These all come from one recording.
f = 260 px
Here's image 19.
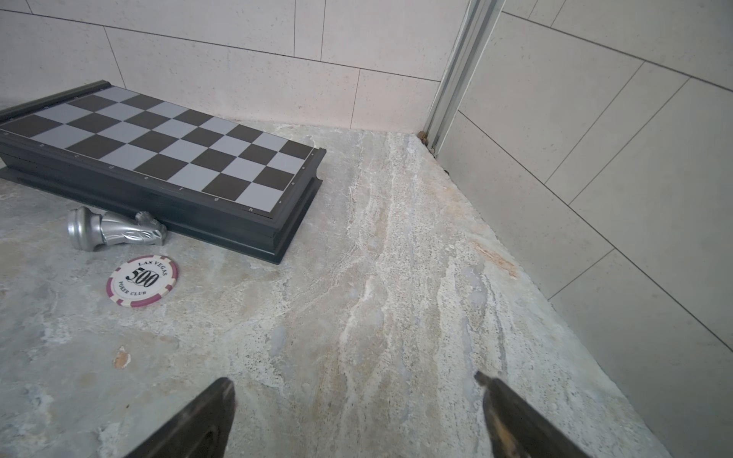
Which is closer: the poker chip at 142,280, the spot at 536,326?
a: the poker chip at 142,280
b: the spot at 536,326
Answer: a
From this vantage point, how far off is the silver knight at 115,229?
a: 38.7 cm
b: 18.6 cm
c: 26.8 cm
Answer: b
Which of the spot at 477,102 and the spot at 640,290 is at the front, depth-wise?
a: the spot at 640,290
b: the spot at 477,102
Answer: a
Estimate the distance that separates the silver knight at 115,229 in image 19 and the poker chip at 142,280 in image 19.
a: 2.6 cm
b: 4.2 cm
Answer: b
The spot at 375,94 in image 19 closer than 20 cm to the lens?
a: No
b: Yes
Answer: a
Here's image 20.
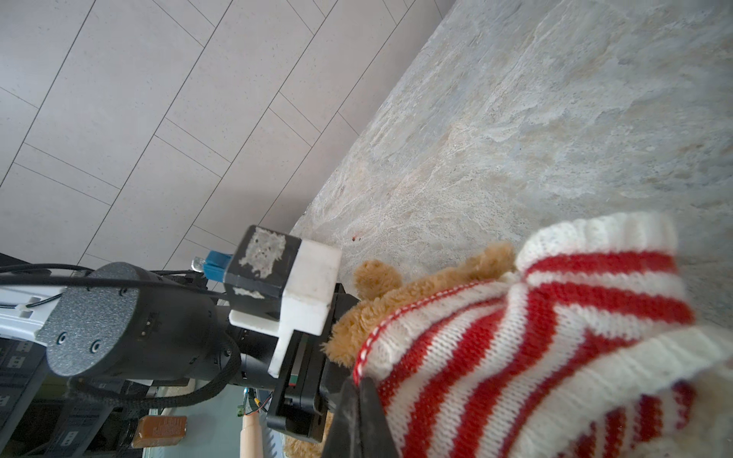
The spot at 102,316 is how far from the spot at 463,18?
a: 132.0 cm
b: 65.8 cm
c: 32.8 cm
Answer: b
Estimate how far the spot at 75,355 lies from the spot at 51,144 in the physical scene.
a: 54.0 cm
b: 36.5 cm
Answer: a
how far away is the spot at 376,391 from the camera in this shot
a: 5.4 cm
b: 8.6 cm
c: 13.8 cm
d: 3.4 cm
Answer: b
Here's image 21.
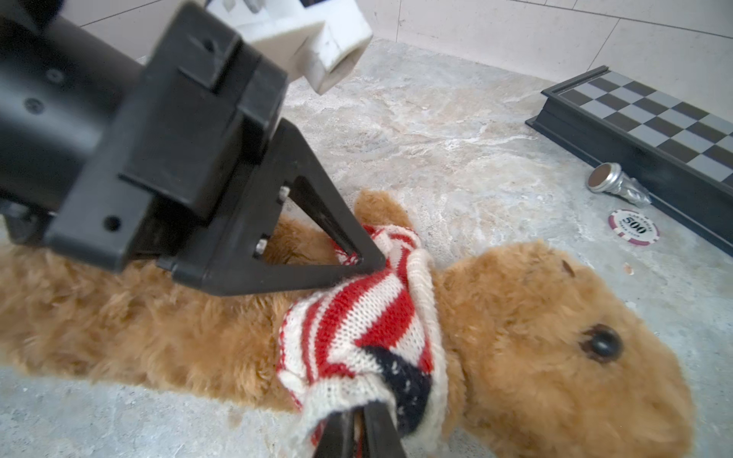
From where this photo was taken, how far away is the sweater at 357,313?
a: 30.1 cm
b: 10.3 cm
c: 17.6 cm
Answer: b
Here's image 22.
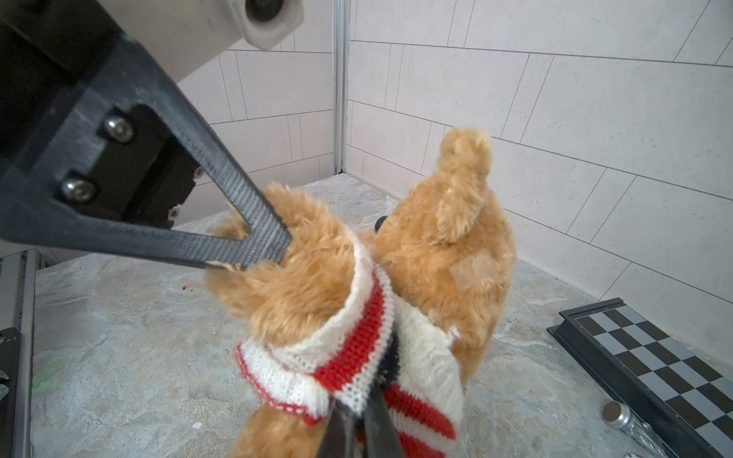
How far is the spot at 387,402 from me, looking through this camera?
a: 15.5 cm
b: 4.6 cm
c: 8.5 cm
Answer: c
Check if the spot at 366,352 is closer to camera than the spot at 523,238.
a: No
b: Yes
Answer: b
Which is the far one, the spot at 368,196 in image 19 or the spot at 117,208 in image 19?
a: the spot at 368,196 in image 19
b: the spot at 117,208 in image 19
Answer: a
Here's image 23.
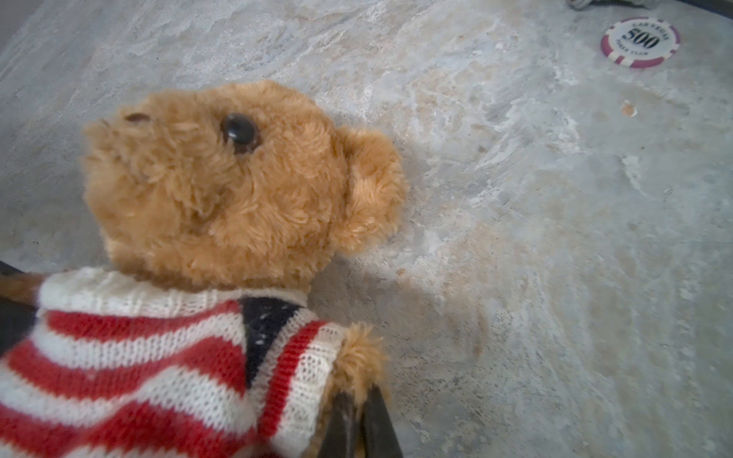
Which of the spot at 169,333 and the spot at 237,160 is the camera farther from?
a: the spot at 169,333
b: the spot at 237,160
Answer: b
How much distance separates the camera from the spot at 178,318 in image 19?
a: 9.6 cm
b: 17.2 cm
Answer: b
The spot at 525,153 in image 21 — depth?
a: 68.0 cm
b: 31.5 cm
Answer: b
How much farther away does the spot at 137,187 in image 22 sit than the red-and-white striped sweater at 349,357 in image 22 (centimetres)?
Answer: 2.2 cm.
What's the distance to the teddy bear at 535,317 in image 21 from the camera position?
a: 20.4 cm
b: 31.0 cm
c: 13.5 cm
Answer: c
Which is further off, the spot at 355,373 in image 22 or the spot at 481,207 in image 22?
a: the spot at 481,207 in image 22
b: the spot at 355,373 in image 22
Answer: a
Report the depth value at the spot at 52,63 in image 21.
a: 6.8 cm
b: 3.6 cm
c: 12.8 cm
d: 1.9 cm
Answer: a
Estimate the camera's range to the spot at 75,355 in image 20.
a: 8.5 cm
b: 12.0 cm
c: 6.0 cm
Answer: b
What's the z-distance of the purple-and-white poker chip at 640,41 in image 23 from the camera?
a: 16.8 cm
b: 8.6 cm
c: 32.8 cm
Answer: a
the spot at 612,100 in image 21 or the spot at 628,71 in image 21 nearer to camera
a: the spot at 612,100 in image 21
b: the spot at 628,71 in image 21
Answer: a
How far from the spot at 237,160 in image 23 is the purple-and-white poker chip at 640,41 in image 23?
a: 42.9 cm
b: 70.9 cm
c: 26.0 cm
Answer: c
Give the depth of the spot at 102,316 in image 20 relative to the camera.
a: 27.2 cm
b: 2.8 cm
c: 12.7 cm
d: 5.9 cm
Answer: c
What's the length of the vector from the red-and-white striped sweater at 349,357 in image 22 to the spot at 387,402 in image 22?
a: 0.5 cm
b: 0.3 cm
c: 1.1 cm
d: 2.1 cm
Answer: d
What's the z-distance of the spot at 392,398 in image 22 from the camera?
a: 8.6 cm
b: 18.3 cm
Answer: a
